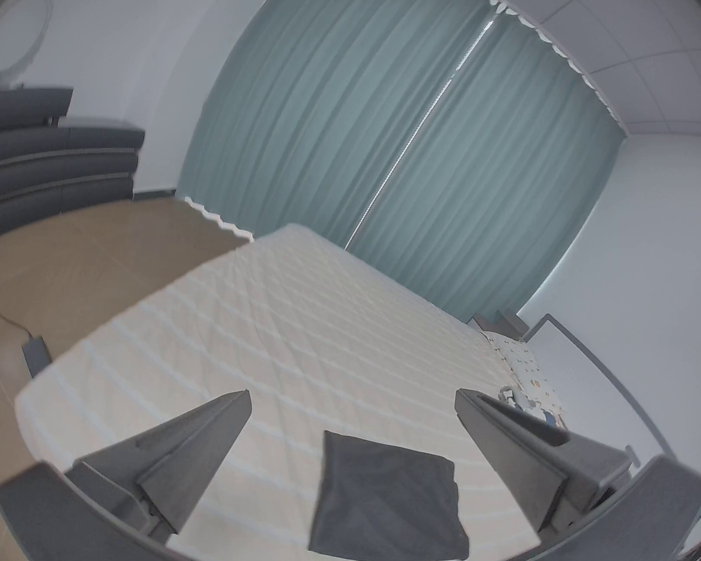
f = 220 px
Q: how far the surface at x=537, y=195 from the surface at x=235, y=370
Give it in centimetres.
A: roughly 218.8 centimetres
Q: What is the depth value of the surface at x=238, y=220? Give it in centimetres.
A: roughly 175.2 centimetres
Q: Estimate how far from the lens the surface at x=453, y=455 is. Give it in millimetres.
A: roughly 460 millimetres
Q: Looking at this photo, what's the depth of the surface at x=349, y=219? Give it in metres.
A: roughly 1.666 metres
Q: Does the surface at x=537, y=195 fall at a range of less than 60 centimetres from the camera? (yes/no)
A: no
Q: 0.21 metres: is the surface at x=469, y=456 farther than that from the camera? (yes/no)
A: yes
